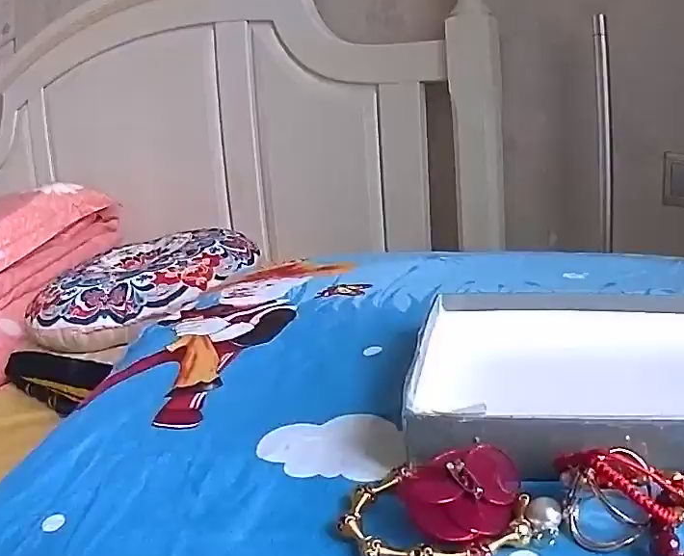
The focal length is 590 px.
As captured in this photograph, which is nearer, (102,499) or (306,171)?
(102,499)

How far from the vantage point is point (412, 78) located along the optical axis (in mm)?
941

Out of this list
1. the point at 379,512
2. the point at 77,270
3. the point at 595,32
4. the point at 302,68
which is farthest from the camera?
the point at 302,68

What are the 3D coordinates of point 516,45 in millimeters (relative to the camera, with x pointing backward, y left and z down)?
(-905, -269, -396)

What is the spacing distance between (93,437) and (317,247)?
0.792m

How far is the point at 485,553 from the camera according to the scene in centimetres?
18.8

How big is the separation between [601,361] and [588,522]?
0.151 meters

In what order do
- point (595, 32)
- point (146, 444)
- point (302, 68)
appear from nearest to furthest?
1. point (146, 444)
2. point (595, 32)
3. point (302, 68)

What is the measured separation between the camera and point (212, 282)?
2.576 ft

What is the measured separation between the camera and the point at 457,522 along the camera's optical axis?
0.637 feet

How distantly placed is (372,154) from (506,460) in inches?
32.98

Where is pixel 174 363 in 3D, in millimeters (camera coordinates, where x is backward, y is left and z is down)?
(-419, 122, 58)

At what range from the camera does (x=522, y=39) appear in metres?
0.897

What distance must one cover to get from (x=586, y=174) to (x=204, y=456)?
0.812 m

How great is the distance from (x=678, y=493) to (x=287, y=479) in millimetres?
170

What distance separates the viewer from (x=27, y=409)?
0.815 meters

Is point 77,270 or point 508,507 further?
point 77,270

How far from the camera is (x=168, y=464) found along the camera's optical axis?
287 mm

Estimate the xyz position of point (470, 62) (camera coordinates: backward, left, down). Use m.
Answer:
(-0.877, -0.187, -0.346)

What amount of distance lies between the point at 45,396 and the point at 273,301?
51.2 centimetres

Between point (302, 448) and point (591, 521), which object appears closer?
point (591, 521)

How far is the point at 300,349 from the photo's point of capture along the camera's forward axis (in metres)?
0.416

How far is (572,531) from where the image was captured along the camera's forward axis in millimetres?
196
